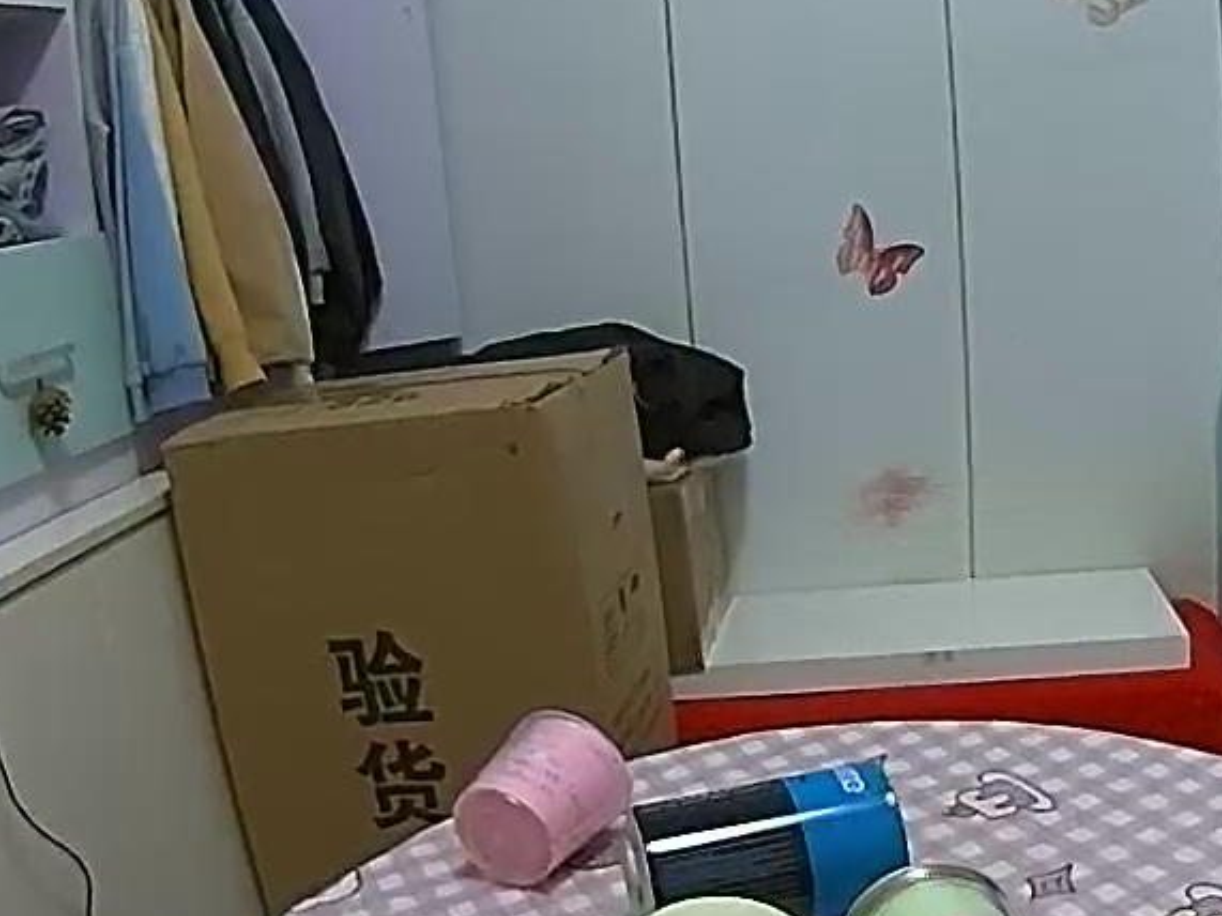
Need the small pink cup's length. Measure in m. Just the number.
0.091
How much distance separates the camera from the cardboard box at (x=683, y=486) in m? Just the number.
1.693
Tell me if the small pink cup is wider than 0.1 meters. Write 1 for yes and 0 for no.
0
From where this photo was taken, how far away is the small pink cup in m? Just the number.
0.617
